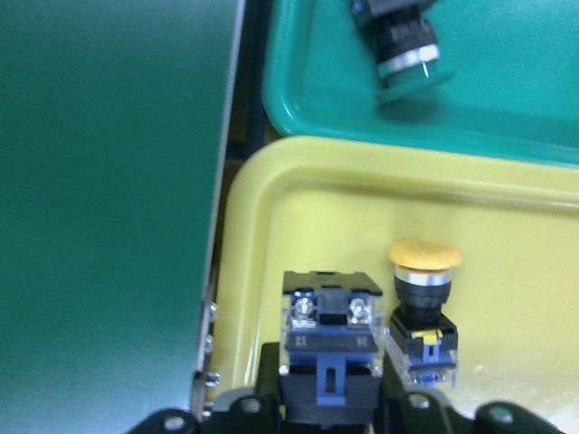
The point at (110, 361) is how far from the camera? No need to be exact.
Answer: 0.16 m, roughly.
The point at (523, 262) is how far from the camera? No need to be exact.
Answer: 0.25 m, roughly.
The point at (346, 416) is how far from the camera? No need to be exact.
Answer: 0.13 m, roughly.
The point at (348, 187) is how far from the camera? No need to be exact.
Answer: 0.23 m, roughly.
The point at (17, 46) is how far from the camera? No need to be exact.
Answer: 0.14 m, roughly.
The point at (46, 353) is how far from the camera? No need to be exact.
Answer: 0.16 m, roughly.
